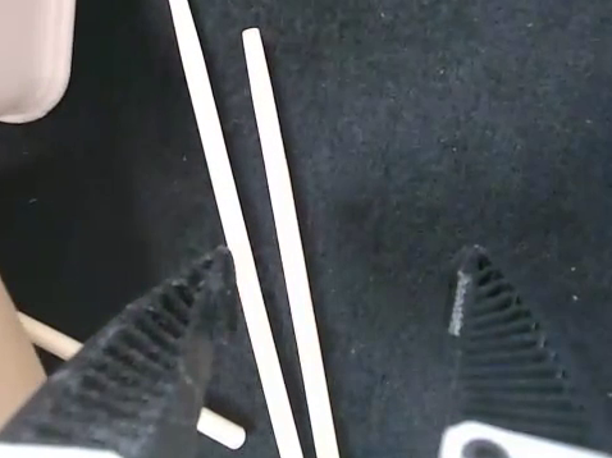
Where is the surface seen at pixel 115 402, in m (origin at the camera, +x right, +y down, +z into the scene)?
(-0.029, 0.026, 0.090)

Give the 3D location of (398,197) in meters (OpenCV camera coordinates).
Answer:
(0.024, -0.008, 0.152)

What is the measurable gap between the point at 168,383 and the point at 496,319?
0.191ft

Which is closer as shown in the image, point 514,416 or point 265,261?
point 514,416

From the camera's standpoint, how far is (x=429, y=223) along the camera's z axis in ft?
0.498

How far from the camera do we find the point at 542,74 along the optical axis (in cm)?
14.7

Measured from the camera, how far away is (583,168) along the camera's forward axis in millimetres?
148

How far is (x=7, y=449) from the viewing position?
78 mm

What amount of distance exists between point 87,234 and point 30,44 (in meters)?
0.052

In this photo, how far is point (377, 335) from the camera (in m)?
0.155

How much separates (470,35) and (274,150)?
0.057m

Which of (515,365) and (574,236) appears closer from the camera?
(515,365)

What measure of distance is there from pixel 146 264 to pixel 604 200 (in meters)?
0.119

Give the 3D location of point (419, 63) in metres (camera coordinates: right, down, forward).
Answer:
(0.029, -0.042, 0.148)

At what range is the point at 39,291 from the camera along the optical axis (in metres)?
0.159

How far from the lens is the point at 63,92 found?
0.152 m

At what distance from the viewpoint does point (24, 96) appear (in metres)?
0.141

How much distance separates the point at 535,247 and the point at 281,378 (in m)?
0.074

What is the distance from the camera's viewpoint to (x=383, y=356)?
15.6 cm

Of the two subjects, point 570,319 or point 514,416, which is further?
point 570,319
